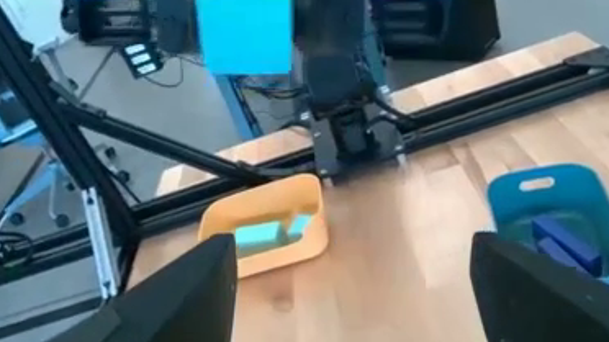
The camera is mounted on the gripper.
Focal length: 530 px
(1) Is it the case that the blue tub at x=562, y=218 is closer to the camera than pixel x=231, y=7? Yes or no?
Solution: No.
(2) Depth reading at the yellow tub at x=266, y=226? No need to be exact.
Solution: Roughly 66 cm.
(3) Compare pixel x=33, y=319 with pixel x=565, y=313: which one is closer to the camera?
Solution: I'd say pixel x=565, y=313.
